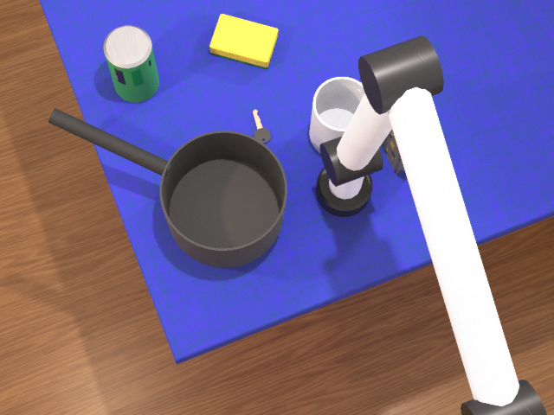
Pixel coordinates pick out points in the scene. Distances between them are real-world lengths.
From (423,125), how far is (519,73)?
612 millimetres

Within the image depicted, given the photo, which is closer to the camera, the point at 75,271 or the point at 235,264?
the point at 235,264

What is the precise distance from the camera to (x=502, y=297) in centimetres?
213.2

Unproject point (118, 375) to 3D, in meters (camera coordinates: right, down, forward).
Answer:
(-0.314, 0.333, 2.067)

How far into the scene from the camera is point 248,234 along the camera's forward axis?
1.468 meters

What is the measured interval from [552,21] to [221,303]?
665 millimetres

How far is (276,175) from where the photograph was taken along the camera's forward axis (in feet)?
4.759

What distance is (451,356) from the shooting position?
6.861 feet

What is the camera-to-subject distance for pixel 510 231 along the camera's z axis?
1.498 m

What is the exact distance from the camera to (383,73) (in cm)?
99.5

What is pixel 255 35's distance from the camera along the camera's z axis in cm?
154.2

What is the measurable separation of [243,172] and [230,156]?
29 mm

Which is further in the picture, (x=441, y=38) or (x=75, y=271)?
(x=75, y=271)

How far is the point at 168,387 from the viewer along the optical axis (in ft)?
6.763

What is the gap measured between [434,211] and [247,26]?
2.104ft

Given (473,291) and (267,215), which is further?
(267,215)

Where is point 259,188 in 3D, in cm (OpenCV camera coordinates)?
(-2.5, -2.8, 149.1)
